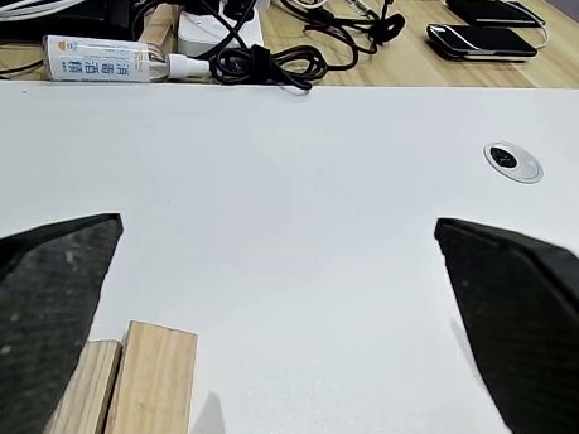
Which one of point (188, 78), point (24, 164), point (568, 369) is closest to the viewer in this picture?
point (568, 369)

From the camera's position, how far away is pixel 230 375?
20.5cm

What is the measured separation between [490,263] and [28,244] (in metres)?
0.084

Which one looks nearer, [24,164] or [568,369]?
[568,369]

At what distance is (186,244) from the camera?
25.4 centimetres

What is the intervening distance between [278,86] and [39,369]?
36.8 centimetres

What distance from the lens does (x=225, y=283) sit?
0.241 meters

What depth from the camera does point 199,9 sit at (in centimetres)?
41.1

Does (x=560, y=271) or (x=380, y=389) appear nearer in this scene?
(x=560, y=271)

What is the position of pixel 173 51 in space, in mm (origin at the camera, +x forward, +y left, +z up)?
(400, 123, 175)

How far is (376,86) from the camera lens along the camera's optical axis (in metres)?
0.452

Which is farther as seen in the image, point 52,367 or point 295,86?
point 295,86

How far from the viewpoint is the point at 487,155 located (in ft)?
1.280

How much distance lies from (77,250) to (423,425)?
0.207m

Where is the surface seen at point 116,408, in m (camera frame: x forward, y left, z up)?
(0.169, 0.077, -0.085)

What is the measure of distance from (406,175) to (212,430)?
0.257m

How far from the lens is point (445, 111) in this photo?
42.9cm

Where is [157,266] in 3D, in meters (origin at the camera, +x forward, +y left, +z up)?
(0.239, 0.084, -0.031)

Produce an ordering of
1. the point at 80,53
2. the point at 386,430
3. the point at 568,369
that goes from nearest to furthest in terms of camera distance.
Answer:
1. the point at 568,369
2. the point at 386,430
3. the point at 80,53

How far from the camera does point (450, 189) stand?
1.140 ft

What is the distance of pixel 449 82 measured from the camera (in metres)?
0.491

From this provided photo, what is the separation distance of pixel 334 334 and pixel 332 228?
0.276ft

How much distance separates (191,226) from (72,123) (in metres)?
0.138
